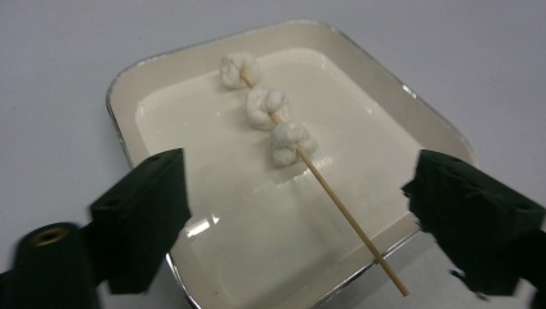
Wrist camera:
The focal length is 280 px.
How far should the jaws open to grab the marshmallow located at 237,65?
The marshmallow located at 237,65: about 2.3 centimeters.
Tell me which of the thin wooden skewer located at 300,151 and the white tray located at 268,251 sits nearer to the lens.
The white tray is closer to the camera.
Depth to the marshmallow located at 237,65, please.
The marshmallow located at 237,65 sits about 17.4 centimeters away.
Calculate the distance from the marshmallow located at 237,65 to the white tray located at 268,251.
It's about 11.3 centimeters.
